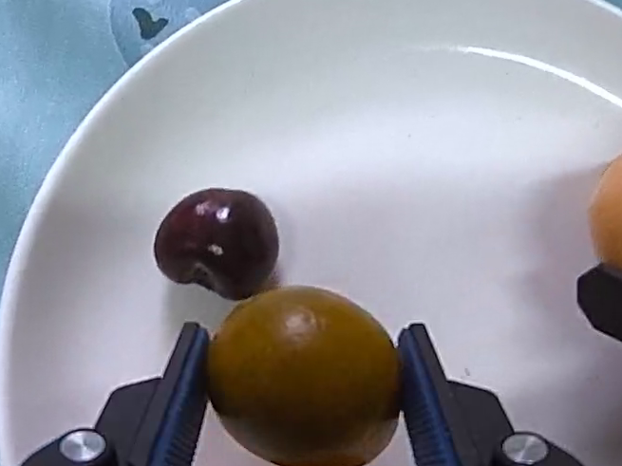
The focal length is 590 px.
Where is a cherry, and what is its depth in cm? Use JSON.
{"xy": [215, 242], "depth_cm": 14.5}
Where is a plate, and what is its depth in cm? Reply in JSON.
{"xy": [396, 81], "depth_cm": 18.6}
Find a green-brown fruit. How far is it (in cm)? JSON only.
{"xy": [301, 389], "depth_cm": 10.0}
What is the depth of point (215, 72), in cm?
17.0
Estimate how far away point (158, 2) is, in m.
0.21
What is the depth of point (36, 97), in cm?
19.0
